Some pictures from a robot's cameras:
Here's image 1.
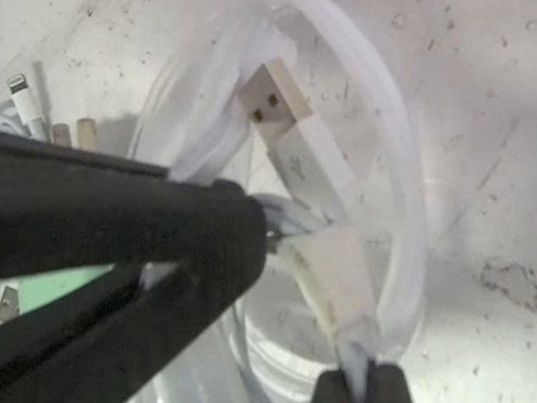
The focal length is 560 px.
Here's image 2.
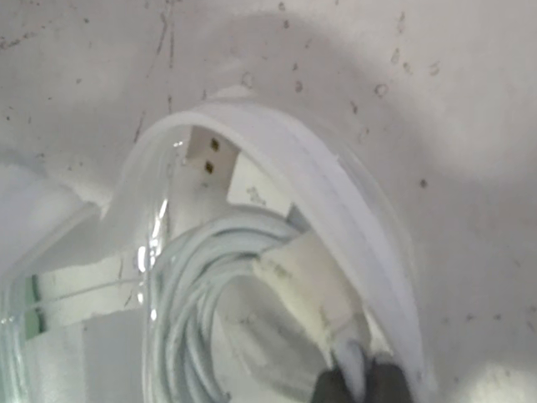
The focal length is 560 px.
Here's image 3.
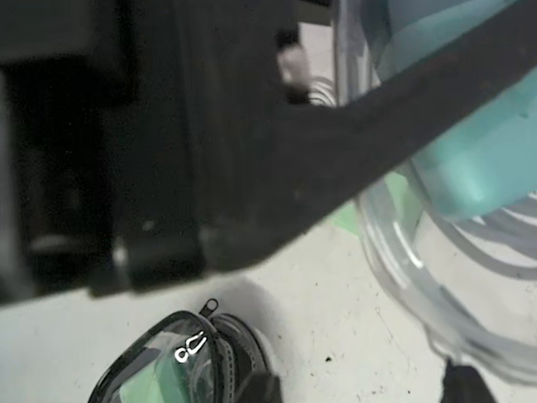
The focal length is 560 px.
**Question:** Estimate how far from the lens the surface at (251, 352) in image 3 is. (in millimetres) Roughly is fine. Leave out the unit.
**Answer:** 316

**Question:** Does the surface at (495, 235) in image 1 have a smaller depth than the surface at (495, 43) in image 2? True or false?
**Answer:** false

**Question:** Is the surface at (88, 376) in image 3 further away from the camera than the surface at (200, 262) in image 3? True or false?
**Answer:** true

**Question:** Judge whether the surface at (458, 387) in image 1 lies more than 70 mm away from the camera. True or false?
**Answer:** true

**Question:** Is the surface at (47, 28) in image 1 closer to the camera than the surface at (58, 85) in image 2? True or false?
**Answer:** false

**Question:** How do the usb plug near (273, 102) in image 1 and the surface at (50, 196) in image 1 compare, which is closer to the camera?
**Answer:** surface at (50, 196) in image 1

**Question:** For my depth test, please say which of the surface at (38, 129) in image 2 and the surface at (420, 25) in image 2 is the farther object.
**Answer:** surface at (38, 129) in image 2

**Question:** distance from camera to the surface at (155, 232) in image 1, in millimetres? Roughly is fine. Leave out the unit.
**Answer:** 91

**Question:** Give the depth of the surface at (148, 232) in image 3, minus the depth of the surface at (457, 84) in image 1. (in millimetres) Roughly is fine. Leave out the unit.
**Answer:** -67

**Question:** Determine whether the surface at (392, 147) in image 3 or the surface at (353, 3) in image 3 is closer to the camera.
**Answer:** surface at (392, 147) in image 3

